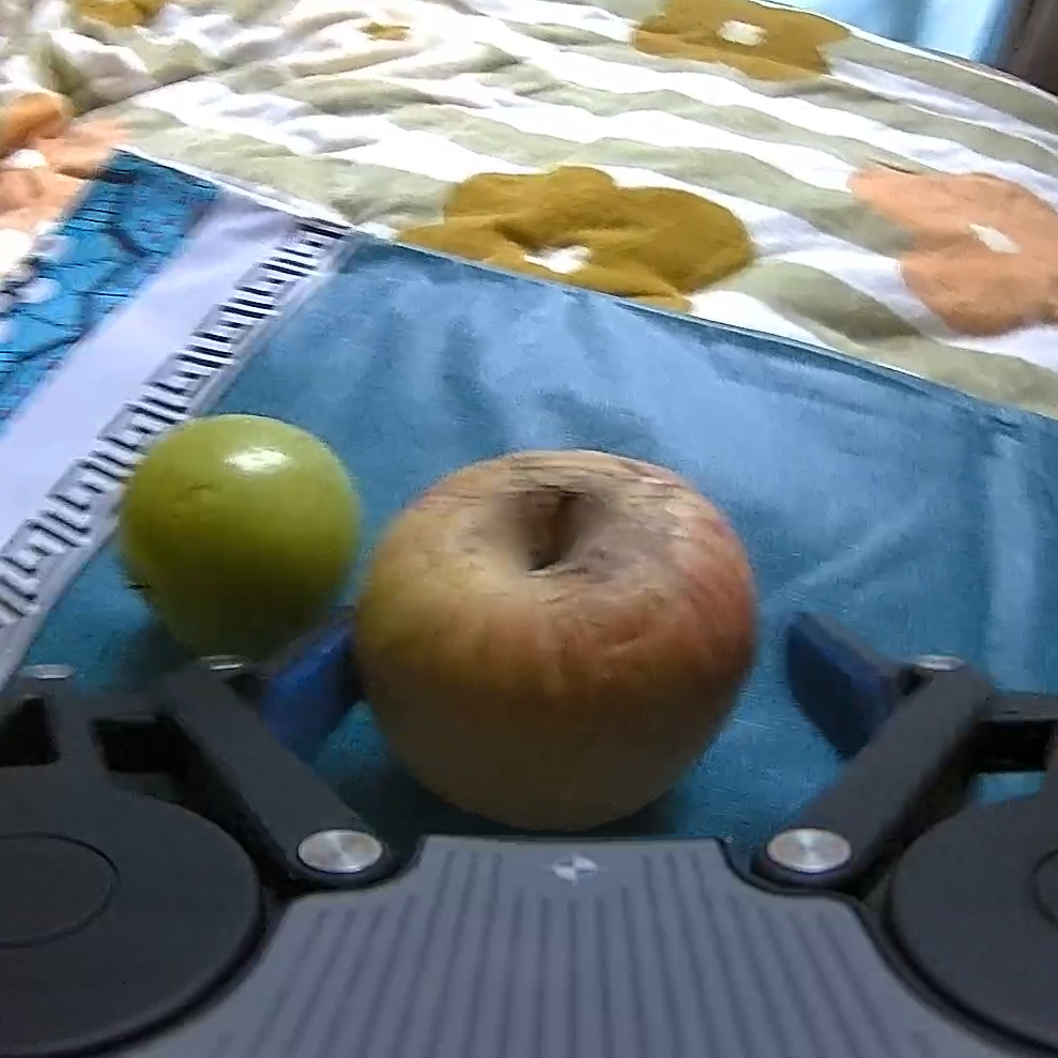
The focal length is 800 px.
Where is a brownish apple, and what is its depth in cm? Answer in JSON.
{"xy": [557, 615], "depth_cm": 10.5}
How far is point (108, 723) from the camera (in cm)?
7.6
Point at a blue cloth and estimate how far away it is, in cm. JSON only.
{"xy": [908, 509], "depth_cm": 21.4}
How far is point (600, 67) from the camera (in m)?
0.87
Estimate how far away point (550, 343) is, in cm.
25.4
